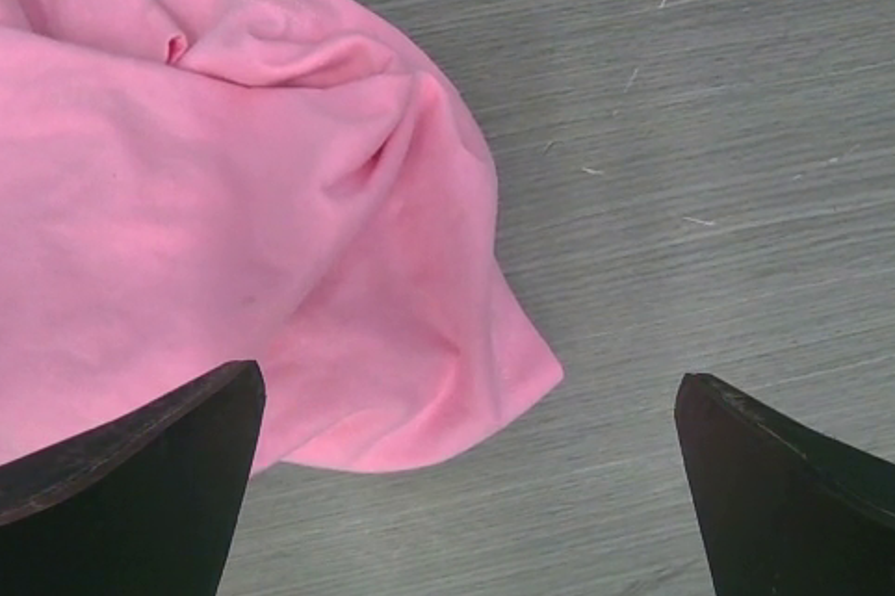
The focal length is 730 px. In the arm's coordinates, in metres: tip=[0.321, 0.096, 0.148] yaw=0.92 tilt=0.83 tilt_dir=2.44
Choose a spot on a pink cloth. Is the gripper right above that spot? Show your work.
Pink cloth: pixel (143, 190)
Going straight down, the gripper lands at: (455, 339)
Error right in the picture ≈ -0.100 m
Error up in the picture ≈ 0.050 m
Picture right, in the arm's axes = (cos(yaw), sin(yaw)) = (cos(0.92), sin(0.92)) = (0.606, 0.796)
Picture up, in the arm's axes = (-sin(yaw), cos(yaw)) = (-0.796, 0.606)
Move = error right * picture right + error up * picture up = -0.100 * (0.606, 0.796) + 0.050 * (-0.796, 0.606) = (-0.100, -0.049) m
New position = tip + move = (0.321, 0.096) + (-0.100, -0.049) = (0.221, 0.047) m
Length of the move = sqrt((-0.100)^2 + (-0.049)^2) = 0.111 m
Lined up (within 0.02 m)? 0.111 >= 0.02, so no
